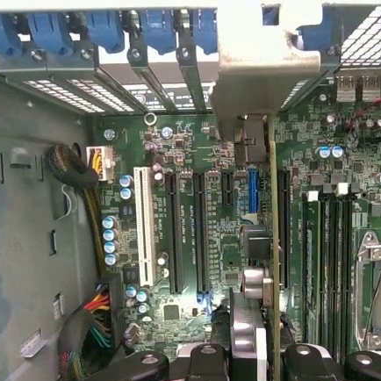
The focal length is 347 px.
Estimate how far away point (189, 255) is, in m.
0.26
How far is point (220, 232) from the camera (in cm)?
26.0
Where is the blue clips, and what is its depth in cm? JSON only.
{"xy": [161, 31], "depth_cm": 12.9}
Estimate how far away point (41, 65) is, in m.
0.14
